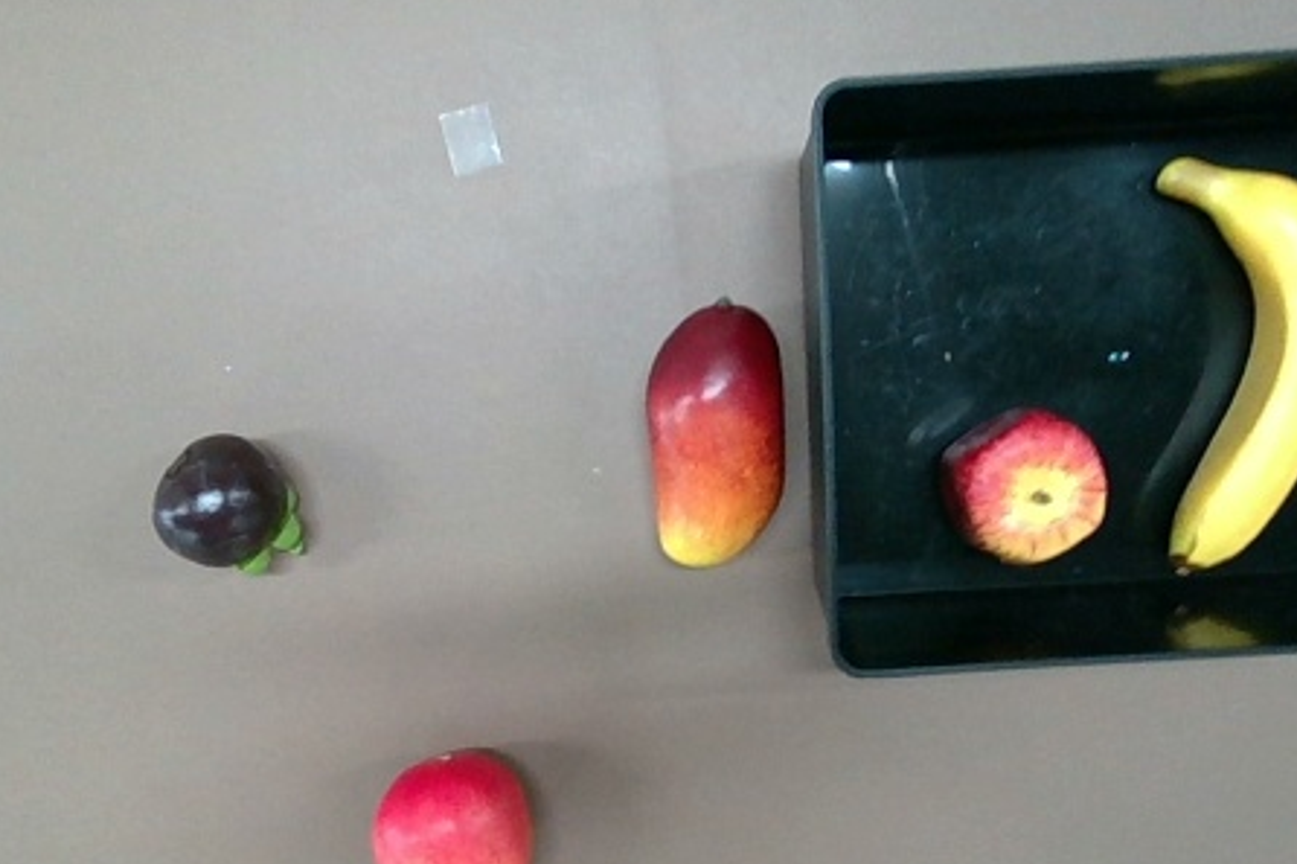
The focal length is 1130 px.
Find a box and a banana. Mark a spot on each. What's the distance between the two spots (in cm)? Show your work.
Box: at (998, 260), depth: about 53.6 cm
Banana: at (1289, 242), depth: about 49.4 cm
Gap across the image: about 11.4 cm
Depth gap = 53.6 - 49.4 = 4.2 cm
Distance = sqrt(gap across the image^2 + depth gap^2) = sqrt(11.4^2 + 4.2^2) = 12.1 cm
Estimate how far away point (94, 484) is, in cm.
56.7
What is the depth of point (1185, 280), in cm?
53.6
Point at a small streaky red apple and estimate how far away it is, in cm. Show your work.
Pixel: (1025, 478)
Opposite edges: (955, 522), (1098, 451)
Apparent size = sqrt((1098 - 955)^2 + (522 - 451)^2) = 160 px
Real size: about 6.8 cm
Depth = focal length * real size / apparent size = 1130 * 6.8 / 160 = 48.0 cm
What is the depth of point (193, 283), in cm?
54.9
